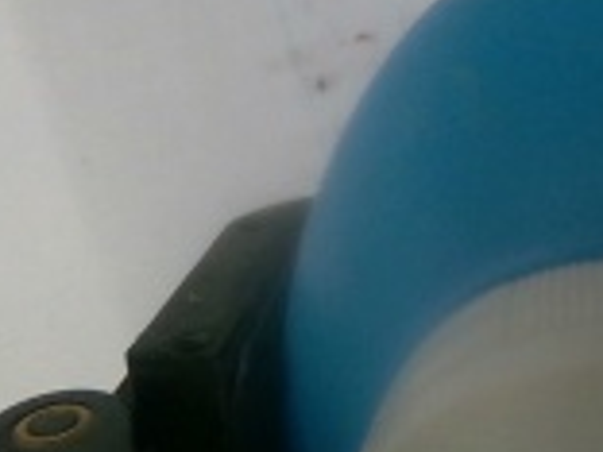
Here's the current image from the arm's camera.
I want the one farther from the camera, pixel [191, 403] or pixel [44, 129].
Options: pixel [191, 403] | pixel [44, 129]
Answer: pixel [44, 129]
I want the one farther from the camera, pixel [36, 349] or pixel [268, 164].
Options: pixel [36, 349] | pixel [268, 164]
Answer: pixel [36, 349]
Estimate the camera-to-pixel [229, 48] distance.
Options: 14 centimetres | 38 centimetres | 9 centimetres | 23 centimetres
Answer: 23 centimetres
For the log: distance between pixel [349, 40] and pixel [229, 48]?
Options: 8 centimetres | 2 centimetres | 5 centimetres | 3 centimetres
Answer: 3 centimetres
